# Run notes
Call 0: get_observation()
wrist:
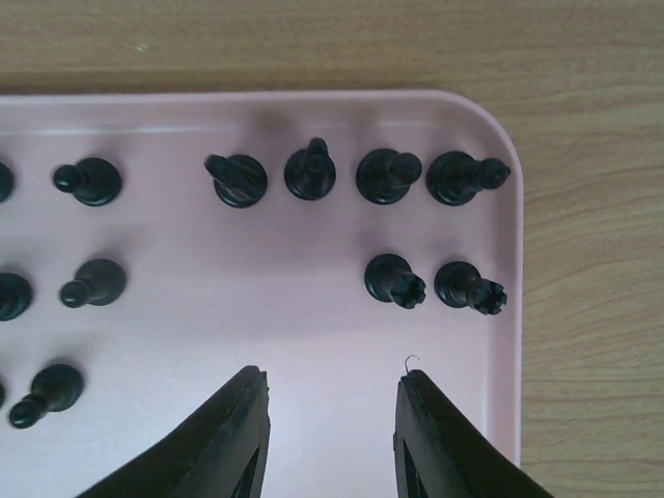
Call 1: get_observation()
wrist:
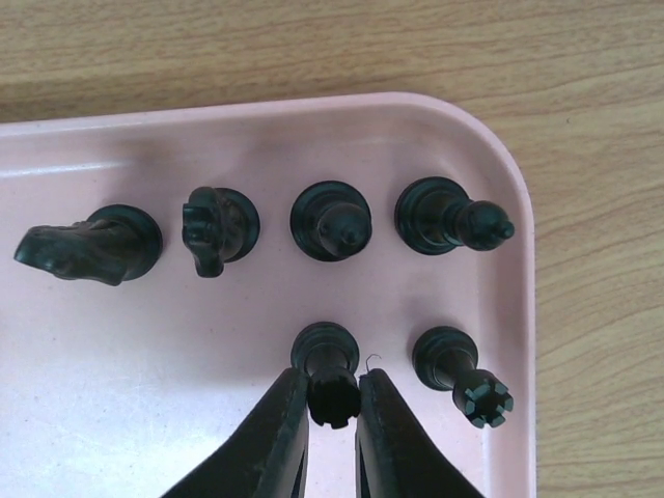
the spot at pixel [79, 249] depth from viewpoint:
0.07 m
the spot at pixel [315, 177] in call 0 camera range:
0.12 m
